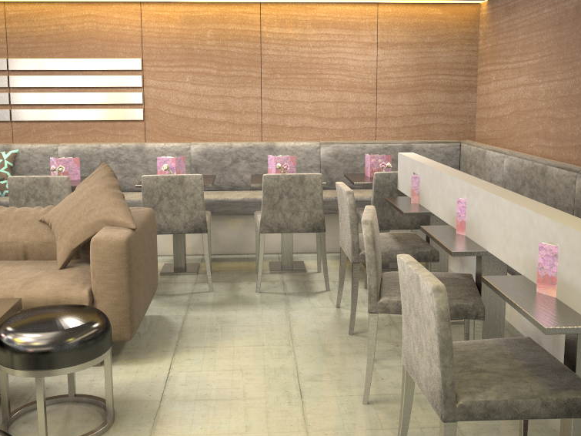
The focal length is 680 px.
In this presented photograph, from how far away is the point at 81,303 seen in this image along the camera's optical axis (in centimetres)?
311

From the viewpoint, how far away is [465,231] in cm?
293

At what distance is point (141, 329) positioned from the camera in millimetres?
3714

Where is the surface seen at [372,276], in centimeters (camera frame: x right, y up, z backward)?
(33, -24, -277)

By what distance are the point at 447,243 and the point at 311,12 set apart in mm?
3272

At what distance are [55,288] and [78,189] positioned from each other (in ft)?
1.87

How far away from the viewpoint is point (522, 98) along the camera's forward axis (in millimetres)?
4740

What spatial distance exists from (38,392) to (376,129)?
3901 millimetres

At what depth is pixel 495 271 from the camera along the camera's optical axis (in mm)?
2911

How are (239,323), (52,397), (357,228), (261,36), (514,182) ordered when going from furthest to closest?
(261,36)
(514,182)
(239,323)
(357,228)
(52,397)

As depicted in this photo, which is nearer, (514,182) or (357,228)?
(357,228)

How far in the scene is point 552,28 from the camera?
4.23 metres

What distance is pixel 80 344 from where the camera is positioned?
8.09ft

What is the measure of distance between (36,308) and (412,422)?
1528mm

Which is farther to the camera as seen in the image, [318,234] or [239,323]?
[318,234]

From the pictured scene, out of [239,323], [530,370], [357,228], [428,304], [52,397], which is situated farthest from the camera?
[239,323]

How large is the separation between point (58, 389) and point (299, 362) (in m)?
1.09

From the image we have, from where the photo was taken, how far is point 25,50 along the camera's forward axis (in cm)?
544

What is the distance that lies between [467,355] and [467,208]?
93 cm

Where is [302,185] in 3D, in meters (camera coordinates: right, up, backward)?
(0.08, 0.20, -4.24)

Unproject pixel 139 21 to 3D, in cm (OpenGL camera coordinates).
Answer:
(-122, 158, -544)

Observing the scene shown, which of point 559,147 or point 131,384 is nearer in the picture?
point 131,384

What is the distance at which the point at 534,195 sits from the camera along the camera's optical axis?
13.6 feet
